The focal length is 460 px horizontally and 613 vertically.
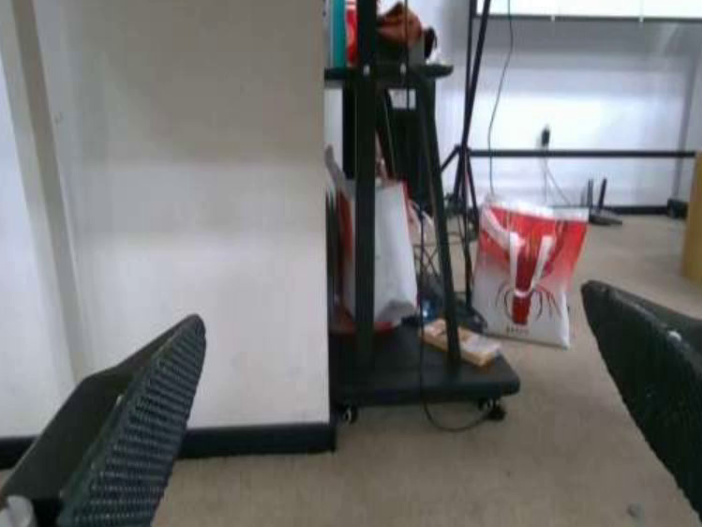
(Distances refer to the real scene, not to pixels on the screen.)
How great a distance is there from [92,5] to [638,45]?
3.241 metres

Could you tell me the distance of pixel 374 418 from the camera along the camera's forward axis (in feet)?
3.362

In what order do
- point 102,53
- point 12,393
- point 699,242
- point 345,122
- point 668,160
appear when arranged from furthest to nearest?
point 668,160, point 699,242, point 345,122, point 12,393, point 102,53

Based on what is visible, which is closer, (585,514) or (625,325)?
(625,325)

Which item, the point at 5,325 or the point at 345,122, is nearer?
the point at 5,325

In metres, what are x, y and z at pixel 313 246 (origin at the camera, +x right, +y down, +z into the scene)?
(-0.066, -0.022, 0.843)

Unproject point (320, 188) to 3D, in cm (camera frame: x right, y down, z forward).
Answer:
(-5.3, -9.8, 82.4)

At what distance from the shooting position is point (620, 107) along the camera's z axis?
3002mm

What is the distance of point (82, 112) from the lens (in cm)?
76.8

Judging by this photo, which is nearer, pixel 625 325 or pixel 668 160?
pixel 625 325

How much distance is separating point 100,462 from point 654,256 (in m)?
2.626

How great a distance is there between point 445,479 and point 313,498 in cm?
24.9

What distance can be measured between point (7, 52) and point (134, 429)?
2.489ft

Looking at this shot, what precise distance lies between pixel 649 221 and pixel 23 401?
3.308m

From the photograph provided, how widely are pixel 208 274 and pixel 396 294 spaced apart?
0.459 metres

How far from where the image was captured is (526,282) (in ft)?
4.301

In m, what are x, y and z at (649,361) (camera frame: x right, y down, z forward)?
(0.061, 0.015, 0.091)

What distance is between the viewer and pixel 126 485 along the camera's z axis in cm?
8.1

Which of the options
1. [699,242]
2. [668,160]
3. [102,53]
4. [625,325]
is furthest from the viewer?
[668,160]

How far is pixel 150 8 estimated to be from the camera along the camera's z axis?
2.445 ft

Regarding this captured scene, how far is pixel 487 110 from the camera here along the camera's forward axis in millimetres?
2947

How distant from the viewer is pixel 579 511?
781mm

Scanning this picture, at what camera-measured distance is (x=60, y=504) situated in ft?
0.215
